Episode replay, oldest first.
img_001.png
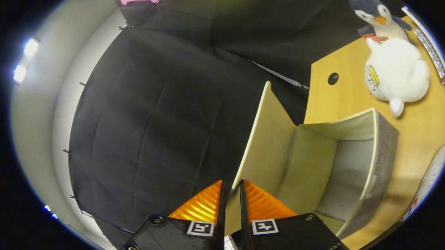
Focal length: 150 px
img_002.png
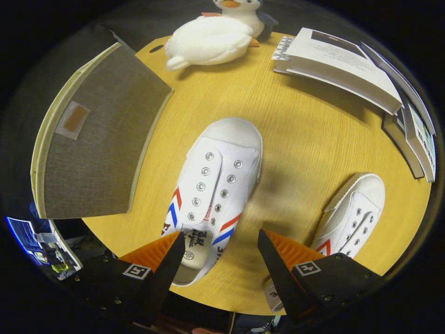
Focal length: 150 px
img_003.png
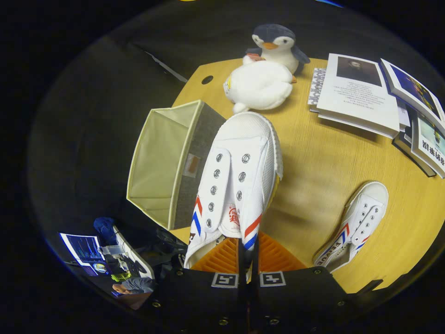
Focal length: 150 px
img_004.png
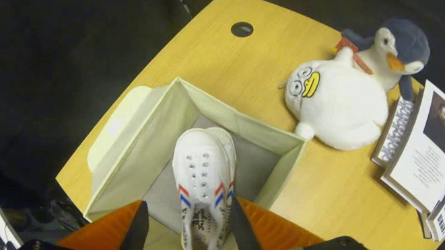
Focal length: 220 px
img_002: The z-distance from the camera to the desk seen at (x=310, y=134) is 7 inches.
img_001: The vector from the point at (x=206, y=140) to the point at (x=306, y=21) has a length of 34 inches.
